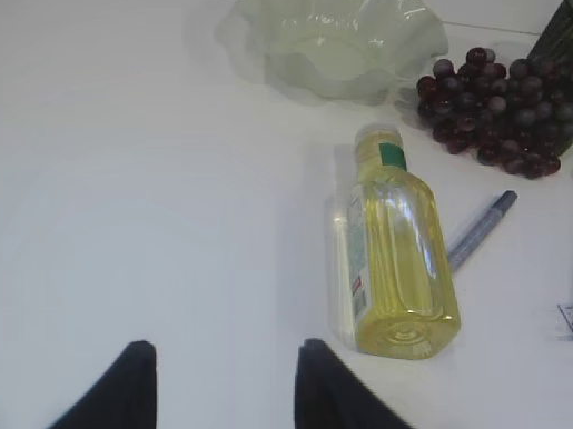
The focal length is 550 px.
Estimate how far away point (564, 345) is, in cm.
41.5
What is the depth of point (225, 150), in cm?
50.7
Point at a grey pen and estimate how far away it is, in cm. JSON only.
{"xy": [457, 255], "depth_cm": 45.0}
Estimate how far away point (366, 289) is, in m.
0.372
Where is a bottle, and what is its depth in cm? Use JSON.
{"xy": [406, 312], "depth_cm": 35.0}
